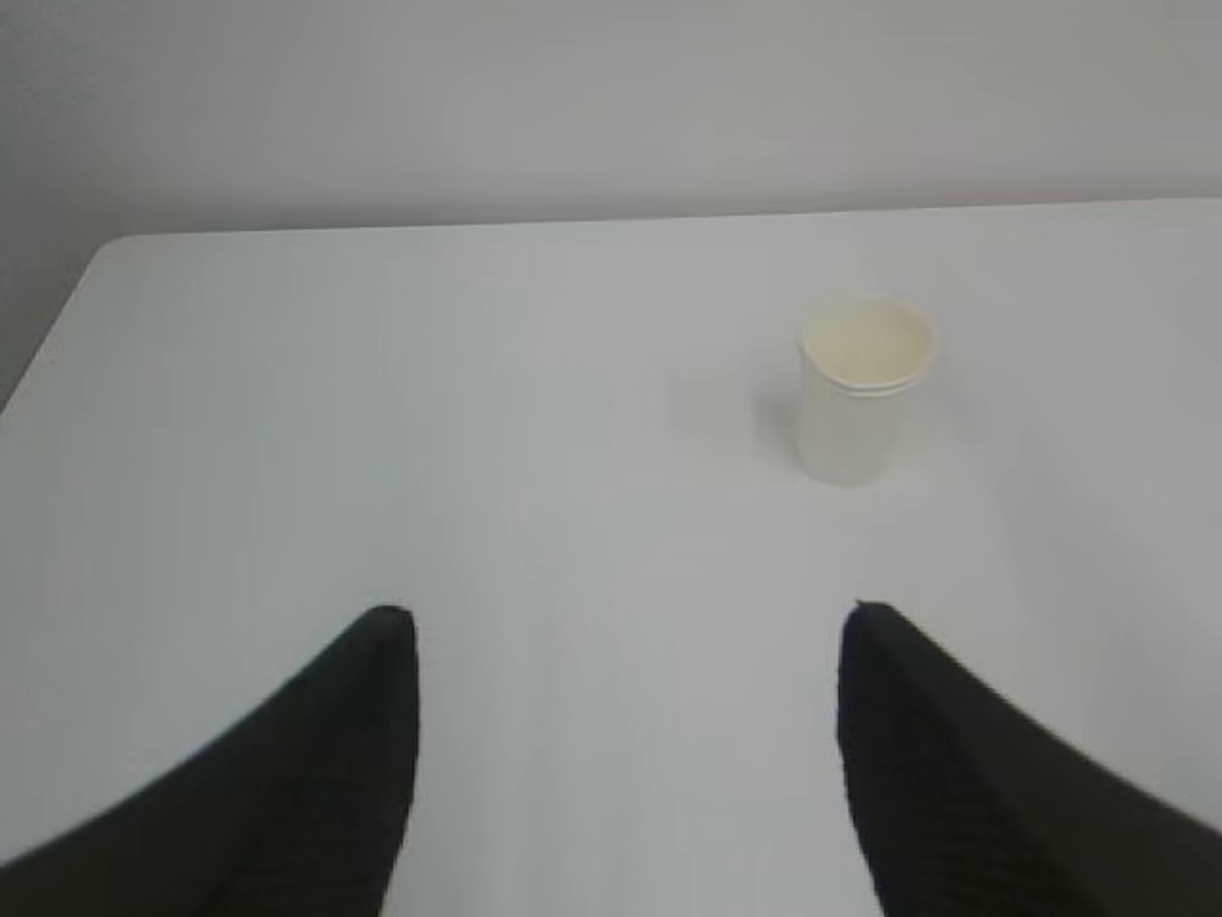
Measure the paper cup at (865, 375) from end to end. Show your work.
True size ≈ 10.2 cm
Edges: (863, 482), (868, 299)
Size in pixels = √((868 − 863)² + (482 − 299)²) = 183 px
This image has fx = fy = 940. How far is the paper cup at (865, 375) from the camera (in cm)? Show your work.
Depth = focal length × true size / size in pixels = 940 × 10.2 / 183 = 52.4 cm
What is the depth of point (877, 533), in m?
0.51
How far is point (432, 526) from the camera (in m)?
0.52
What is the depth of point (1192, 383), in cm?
58.8
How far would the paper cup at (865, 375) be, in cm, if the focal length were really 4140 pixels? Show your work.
Depth = focal length × true size / size in pixels = 4140 × 10.2 / 183 = 230.8 cm
